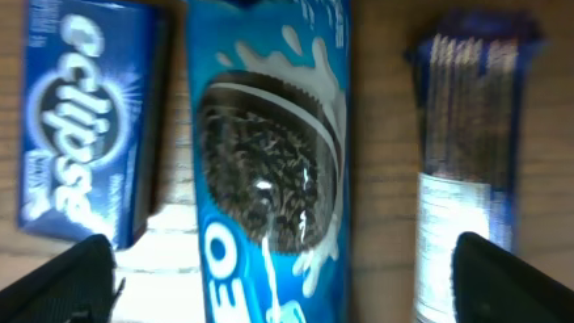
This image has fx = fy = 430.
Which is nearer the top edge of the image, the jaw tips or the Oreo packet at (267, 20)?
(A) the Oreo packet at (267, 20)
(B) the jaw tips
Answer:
(A) the Oreo packet at (267, 20)
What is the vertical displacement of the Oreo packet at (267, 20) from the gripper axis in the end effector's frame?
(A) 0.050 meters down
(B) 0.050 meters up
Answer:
(B) 0.050 meters up
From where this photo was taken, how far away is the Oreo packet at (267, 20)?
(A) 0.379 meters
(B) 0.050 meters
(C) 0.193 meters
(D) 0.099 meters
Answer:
(D) 0.099 meters
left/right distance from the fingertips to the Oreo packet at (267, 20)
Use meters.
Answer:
0.002 meters left
